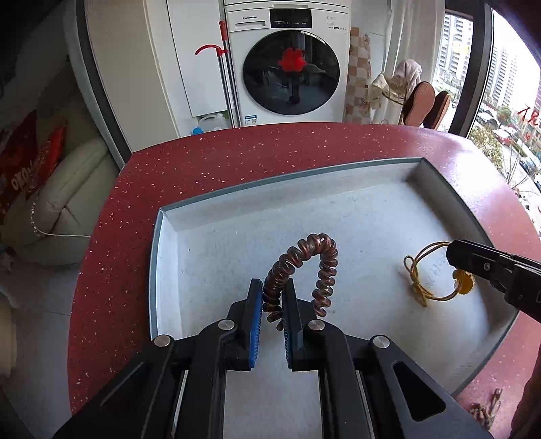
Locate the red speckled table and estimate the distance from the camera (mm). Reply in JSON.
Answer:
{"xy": [236, 159], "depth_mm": 257}

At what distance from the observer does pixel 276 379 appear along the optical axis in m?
0.11

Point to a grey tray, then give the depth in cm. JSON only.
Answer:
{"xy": [189, 209], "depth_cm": 16.8}

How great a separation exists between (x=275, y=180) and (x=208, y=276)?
97 mm

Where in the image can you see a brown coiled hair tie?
(314, 247)

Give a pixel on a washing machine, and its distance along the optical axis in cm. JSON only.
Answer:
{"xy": [287, 64], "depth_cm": 77.8}

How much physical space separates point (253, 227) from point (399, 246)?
134mm

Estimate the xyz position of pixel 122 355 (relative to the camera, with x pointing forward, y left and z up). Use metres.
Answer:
(0.122, 0.132, -0.109)

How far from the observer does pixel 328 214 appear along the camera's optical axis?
0.19m

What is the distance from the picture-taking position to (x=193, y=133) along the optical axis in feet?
3.06

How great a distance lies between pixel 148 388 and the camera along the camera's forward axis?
0.04 meters

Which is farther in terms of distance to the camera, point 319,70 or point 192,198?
point 319,70

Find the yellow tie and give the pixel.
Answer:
(416, 285)

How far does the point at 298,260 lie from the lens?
10.5cm

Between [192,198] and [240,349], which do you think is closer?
[240,349]

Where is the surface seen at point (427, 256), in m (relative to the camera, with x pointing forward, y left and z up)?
(0.155, -0.144, -0.023)

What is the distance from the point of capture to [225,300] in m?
0.15

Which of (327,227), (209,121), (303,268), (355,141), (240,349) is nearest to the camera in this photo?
(240,349)

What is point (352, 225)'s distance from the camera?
0.18 m

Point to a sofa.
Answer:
(64, 203)

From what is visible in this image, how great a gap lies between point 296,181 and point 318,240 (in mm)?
88

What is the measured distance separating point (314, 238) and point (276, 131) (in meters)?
0.25

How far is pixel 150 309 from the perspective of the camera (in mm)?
112
